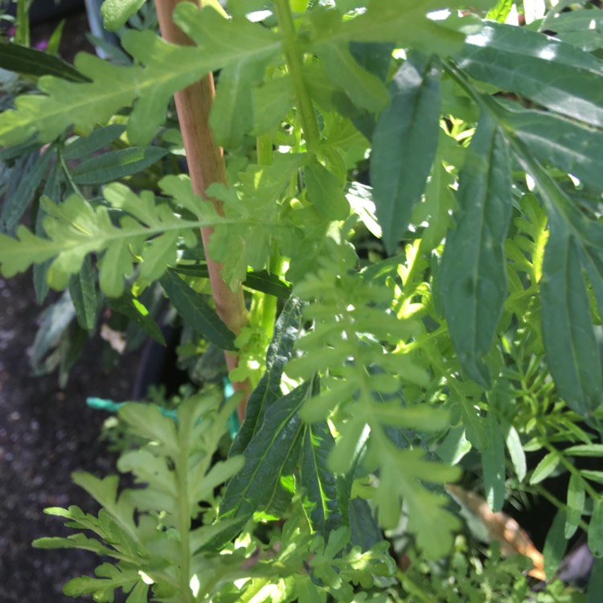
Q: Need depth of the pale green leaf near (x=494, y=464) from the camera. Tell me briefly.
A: 45.0 centimetres or so.
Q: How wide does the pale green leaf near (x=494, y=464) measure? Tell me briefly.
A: 1.1 centimetres, roughly.
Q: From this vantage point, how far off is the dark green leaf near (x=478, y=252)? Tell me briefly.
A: 29.2 centimetres, roughly.
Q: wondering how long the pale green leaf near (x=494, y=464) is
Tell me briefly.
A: 4.7 centimetres end to end.
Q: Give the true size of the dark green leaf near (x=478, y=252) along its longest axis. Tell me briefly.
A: Roughly 7.8 centimetres at its longest.
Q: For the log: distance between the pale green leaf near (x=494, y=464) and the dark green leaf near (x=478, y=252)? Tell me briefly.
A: Best guess: 18.6 centimetres.
